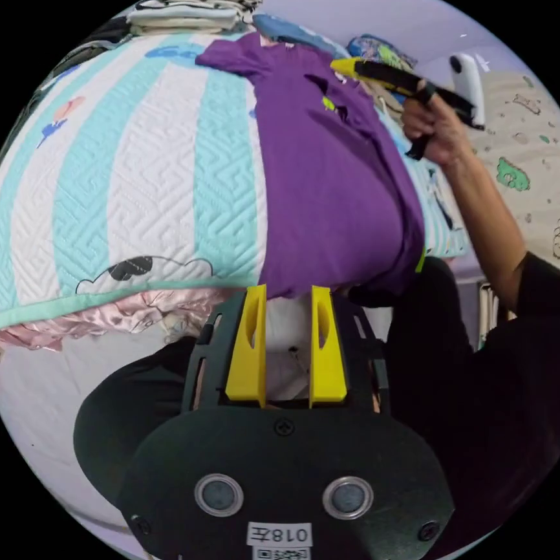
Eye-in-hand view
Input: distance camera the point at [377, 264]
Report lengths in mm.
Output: about 347 millimeters
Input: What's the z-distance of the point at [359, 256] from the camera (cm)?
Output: about 30.9 centimeters
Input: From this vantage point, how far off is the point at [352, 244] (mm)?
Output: about 289 millimeters
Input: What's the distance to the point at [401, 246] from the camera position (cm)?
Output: about 36.6 centimeters
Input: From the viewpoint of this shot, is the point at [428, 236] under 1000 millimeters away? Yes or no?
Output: yes
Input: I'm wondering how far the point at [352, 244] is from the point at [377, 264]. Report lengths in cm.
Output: about 10.4 centimeters
